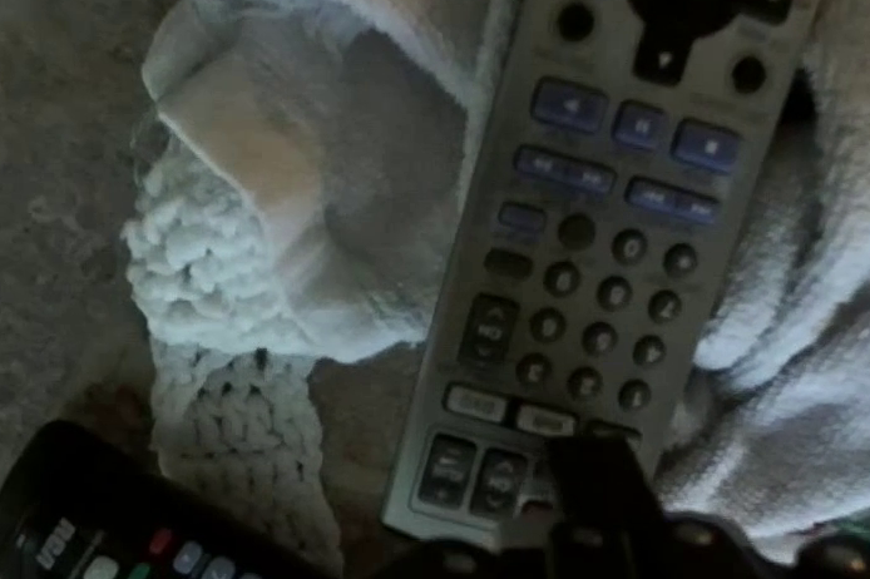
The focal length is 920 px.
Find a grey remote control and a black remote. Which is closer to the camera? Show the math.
Grey remote control: at (670, 4), depth ≈ 15.6 cm
Black remote: at (129, 564), depth ≈ 21.9 cm
Depths: 15.6 < 21.9
Closer: grey remote control
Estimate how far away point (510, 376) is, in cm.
16.8
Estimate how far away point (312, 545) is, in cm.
25.1
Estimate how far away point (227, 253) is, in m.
0.184
